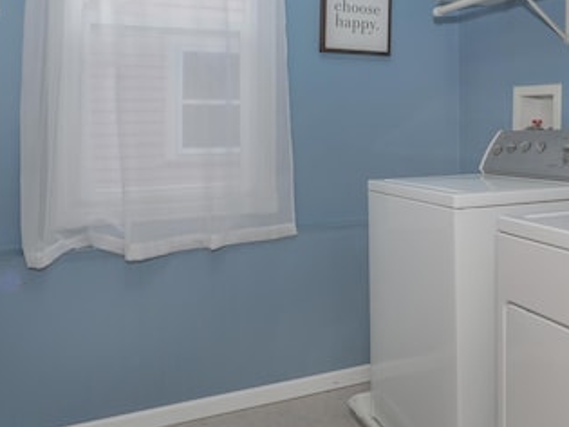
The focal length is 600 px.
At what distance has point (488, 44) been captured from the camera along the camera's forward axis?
248 centimetres

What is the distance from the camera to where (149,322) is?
2.43m

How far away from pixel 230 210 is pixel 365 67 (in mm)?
863

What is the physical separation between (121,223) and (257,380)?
842 millimetres

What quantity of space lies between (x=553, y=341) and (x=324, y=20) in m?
1.73

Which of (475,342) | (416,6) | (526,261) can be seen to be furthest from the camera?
(416,6)

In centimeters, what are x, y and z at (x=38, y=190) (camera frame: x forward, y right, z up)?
(220, -80, 8)

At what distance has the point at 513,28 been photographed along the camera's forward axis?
230 centimetres

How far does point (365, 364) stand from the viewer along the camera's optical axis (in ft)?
8.82

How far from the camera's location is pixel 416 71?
2.67 m

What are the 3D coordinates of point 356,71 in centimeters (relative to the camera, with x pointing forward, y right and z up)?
(259, 32, 62)

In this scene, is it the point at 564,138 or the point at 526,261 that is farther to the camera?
the point at 564,138

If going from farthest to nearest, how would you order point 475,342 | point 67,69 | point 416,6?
point 416,6 > point 67,69 > point 475,342

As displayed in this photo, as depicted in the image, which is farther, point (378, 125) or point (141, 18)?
point (378, 125)

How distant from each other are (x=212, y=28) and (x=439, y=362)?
57.6 inches

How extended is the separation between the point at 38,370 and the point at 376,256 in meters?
1.24

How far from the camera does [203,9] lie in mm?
2295

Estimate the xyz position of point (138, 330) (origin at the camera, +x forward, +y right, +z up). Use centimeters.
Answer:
(242, -53, -43)

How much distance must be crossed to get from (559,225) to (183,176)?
4.88 feet

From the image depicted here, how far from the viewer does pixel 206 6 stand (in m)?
2.29

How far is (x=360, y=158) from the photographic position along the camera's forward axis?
263cm

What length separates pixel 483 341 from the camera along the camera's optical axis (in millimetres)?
1621

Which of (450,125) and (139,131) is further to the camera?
(450,125)
